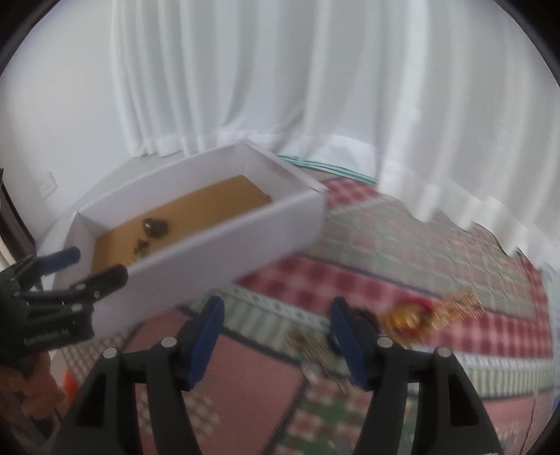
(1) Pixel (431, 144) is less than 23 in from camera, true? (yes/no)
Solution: yes
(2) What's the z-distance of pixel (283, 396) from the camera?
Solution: approx. 19.6 cm
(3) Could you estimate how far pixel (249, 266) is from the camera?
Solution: approx. 31.7 cm
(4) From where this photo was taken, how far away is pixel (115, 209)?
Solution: approx. 40.7 cm
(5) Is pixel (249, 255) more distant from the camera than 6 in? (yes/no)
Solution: yes
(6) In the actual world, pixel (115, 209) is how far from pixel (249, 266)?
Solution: approx. 37.6 cm
